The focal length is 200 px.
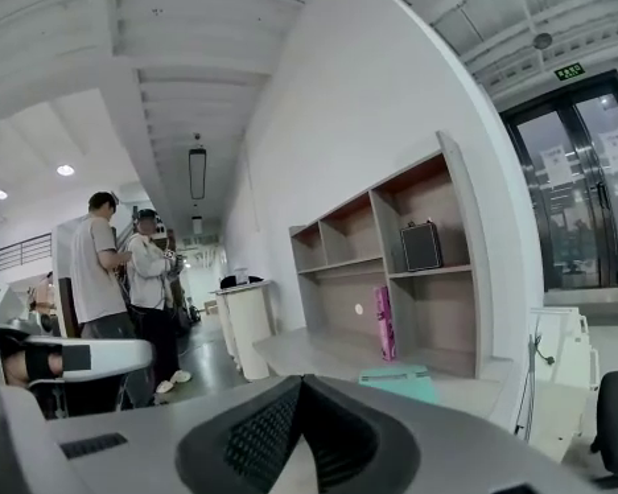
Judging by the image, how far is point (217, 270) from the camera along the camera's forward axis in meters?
3.921

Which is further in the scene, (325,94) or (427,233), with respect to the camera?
(325,94)

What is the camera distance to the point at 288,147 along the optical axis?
1301 mm

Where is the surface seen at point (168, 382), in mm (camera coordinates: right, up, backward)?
(-1159, -1068, -1185)

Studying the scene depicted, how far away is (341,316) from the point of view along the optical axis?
0.970 meters

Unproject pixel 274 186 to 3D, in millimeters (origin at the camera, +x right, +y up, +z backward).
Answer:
(-273, 480, -1567)

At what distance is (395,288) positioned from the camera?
566 millimetres

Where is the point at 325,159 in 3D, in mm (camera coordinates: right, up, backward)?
(83, 439, -979)

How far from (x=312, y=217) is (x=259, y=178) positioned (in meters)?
0.987

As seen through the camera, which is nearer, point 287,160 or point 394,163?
point 394,163

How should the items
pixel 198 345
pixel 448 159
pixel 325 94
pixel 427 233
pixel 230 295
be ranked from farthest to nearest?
1. pixel 198 345
2. pixel 230 295
3. pixel 325 94
4. pixel 427 233
5. pixel 448 159

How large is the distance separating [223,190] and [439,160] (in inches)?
140.07

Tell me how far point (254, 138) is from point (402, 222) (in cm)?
183.7

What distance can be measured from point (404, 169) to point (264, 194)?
143.8 cm

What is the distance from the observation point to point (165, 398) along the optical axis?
1018mm

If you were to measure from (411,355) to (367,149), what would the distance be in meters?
0.749

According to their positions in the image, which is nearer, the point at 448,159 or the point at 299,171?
the point at 448,159

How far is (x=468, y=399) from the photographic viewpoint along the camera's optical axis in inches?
10.66

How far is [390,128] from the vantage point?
0.645m

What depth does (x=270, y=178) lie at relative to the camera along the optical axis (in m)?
1.619

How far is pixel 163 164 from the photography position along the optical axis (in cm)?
228.0

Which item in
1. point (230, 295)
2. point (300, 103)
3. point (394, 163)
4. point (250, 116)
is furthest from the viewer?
point (250, 116)

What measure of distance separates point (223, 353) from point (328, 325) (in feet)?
5.183
